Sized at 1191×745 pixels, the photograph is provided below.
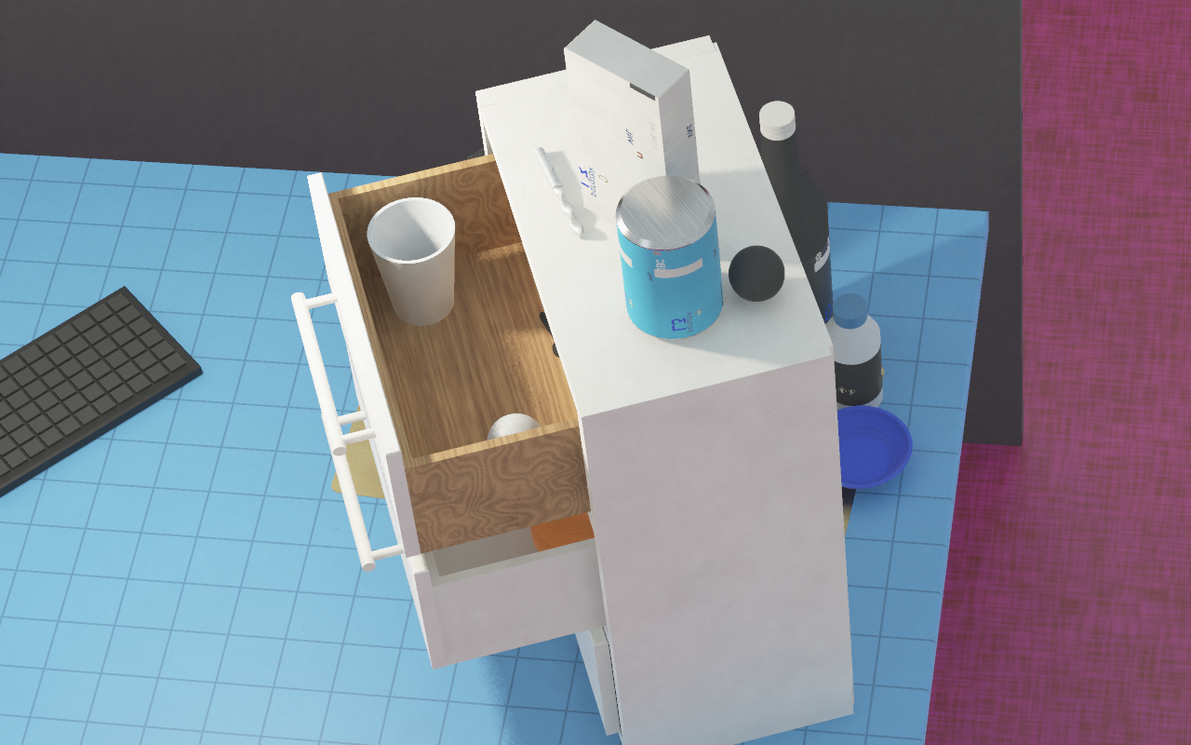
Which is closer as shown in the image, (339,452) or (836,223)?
(339,452)

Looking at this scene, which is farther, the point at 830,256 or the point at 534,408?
the point at 830,256

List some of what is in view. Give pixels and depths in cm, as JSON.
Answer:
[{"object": "can", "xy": [670, 257], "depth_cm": 293.8}, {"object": "cup", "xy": [416, 258], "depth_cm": 325.0}]

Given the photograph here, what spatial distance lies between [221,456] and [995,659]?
0.953 meters

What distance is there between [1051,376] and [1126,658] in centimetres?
38.5

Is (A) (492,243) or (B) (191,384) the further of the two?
(B) (191,384)

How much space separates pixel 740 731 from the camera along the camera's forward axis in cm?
332.7

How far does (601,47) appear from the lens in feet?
9.744

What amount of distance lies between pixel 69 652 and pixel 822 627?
0.676 metres

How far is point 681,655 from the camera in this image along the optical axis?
322.7 centimetres

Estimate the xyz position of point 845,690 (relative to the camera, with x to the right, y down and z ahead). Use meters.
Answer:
(0.207, 0.264, 3.320)

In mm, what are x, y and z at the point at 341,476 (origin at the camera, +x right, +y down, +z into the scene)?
(-207, 84, 3252)

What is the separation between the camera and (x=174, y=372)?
363.6 cm

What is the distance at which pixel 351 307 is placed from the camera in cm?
308.9

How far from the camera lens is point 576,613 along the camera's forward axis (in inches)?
125.95

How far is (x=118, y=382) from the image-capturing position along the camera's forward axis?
11.908 feet

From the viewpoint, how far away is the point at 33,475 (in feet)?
11.761

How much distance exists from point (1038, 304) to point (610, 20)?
30.15 inches
